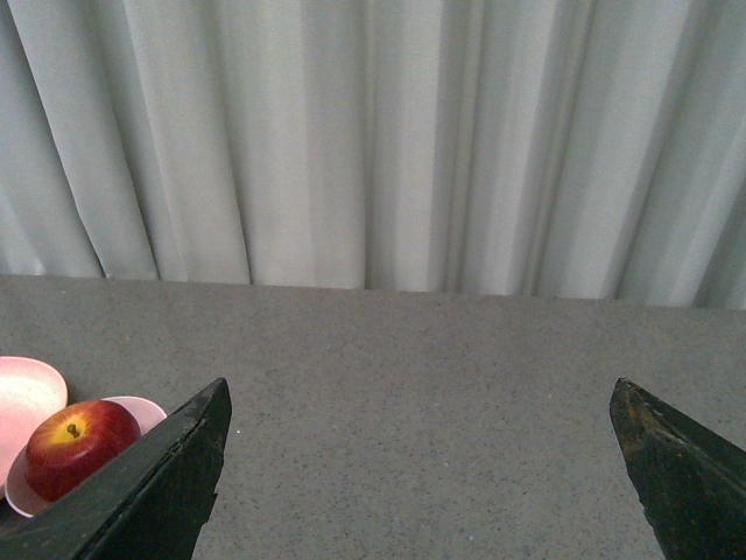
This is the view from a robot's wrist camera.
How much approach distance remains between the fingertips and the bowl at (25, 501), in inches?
5.7 in
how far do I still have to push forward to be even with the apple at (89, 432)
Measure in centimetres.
17.3 cm
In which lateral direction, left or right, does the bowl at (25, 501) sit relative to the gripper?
left
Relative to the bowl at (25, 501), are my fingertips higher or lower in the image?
higher
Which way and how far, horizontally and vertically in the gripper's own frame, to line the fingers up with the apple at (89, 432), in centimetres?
left: 22.7 cm and down: 20.5 cm
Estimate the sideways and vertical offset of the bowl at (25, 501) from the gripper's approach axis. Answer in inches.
left: 10.8 in and down: 9.8 in
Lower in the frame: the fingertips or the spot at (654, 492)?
the spot at (654, 492)
